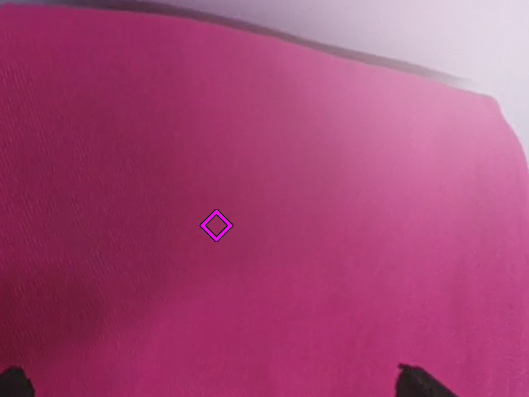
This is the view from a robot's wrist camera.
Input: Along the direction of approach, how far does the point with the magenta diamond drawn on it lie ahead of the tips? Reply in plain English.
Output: Close to 6.7 centimeters.
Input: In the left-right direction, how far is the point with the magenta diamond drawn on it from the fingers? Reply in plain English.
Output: 0.1 centimeters to the right.
